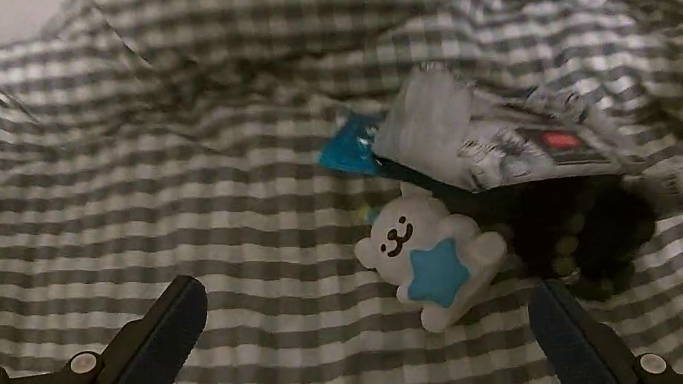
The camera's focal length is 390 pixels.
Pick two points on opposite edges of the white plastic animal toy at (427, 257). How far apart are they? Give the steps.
Real size: about 3.8 cm
Edges: (398, 298), (458, 215)
Size in the image = sqrt((458 - 398)^2 + (298 - 215)^2) = 102 px
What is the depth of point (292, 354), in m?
0.14
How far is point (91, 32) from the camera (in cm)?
16.5
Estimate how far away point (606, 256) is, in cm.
14.5
